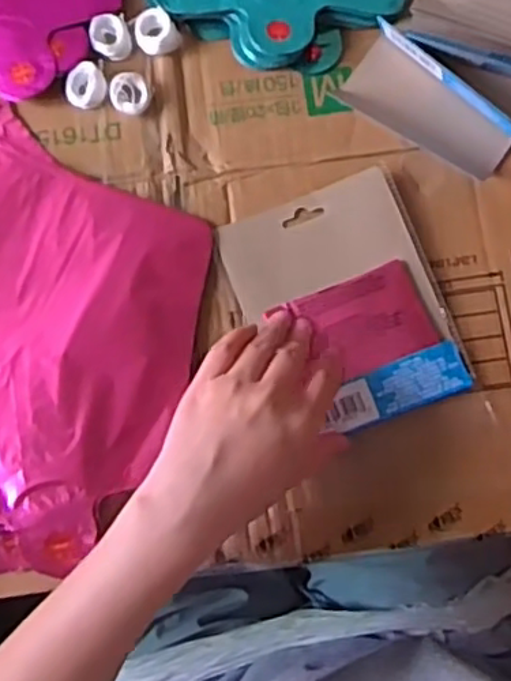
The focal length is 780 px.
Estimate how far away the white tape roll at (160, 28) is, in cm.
51.5
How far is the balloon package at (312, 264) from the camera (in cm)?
48.5
